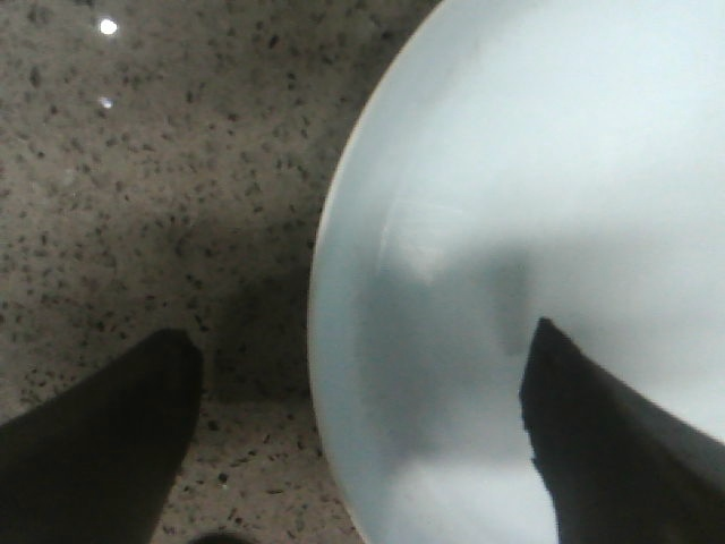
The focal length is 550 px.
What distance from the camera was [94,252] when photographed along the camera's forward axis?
0.418 ft

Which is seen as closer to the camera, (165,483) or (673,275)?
(165,483)

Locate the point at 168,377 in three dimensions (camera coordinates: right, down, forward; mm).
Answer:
(-34, 23, 97)

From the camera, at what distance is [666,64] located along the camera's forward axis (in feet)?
0.427

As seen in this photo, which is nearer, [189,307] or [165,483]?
[165,483]

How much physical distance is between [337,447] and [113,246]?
2.67 inches

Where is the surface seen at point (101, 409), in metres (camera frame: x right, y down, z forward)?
(-0.037, 0.023, 0.080)

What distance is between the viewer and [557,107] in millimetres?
130

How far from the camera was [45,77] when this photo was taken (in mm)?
123

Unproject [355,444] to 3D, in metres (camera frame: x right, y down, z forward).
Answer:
(-0.002, 0.045, 0.126)

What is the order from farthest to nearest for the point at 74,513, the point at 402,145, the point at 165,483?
the point at 402,145 → the point at 165,483 → the point at 74,513

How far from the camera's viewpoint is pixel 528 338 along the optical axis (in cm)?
13.5

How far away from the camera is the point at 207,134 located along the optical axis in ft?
0.415

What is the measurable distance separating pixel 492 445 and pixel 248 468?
60 mm

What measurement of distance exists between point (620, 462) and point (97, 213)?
0.114m

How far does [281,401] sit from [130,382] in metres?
0.051

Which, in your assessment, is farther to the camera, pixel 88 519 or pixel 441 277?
pixel 441 277

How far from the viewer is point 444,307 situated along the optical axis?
0.134 meters

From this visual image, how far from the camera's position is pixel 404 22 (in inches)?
4.97

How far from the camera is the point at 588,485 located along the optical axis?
0.091 m

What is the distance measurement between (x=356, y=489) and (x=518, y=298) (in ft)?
0.189

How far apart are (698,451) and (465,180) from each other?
0.073 metres

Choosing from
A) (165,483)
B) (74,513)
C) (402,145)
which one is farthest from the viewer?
(402,145)
